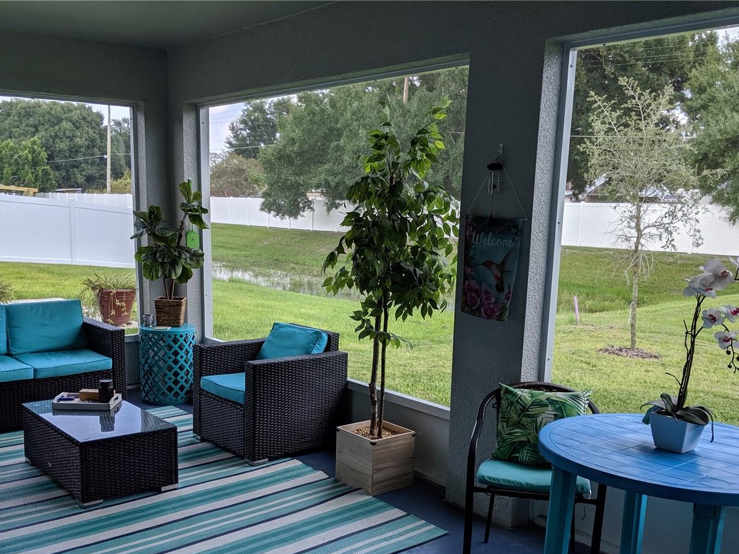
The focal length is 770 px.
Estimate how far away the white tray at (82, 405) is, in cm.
442.4
